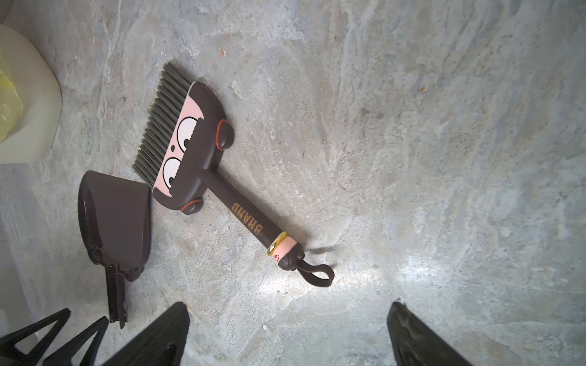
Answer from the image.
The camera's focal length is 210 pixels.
<question>Are my finger tips less than 20 cm off from the brush handle located at [285, 249]? Reply YES or NO.</question>
<answer>YES</answer>
<question>The gripper needs to line up with the dark brown dustpan located at [113, 200]; what side-to-side move does that take? Report lengths in cm. Leave out the unit. Count left as positive.</question>
<answer>+27.4</answer>
